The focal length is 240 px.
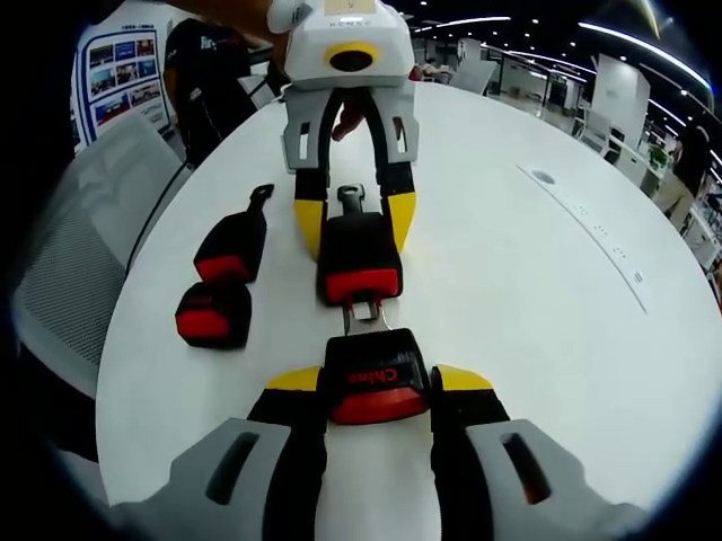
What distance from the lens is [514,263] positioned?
177 millimetres

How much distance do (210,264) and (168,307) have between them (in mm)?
72

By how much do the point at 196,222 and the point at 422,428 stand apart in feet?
1.04

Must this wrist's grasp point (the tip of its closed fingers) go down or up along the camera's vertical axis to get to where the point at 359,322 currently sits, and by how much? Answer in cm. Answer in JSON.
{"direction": "up", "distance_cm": 2.6}

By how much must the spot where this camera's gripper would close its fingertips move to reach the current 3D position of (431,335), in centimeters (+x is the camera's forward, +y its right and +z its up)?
(1.5, 3.6, 1.9)

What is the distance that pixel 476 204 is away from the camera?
23.5 cm

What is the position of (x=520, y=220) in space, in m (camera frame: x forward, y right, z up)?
(0.217, 0.165, 0.050)

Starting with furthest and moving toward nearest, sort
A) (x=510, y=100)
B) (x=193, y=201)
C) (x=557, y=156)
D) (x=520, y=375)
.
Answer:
(x=510, y=100)
(x=557, y=156)
(x=193, y=201)
(x=520, y=375)

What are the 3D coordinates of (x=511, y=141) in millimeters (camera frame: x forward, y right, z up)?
(396, 310, 269)

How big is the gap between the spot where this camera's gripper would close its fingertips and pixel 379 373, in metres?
0.03

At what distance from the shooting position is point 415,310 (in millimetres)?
154

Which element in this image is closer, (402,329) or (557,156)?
(402,329)

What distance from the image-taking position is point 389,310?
15.4 cm

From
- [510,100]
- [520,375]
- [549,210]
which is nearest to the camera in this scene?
[520,375]

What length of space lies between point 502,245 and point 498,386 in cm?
12.8

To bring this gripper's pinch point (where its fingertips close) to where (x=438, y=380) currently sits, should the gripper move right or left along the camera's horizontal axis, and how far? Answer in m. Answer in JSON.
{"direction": "right", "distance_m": 0.029}

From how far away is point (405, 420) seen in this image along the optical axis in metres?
0.11

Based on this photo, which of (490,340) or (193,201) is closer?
(490,340)

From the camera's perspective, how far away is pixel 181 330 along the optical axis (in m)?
0.12

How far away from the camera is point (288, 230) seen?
21.5cm

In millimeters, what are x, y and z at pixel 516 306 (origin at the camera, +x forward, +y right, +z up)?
(150, 109, -29)

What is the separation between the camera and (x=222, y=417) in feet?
0.34

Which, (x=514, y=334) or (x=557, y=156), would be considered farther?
(x=557, y=156)

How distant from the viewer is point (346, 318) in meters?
0.15

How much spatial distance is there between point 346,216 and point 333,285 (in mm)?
66

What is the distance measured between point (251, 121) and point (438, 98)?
692 millimetres

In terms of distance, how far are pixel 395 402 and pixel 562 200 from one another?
1.137 feet
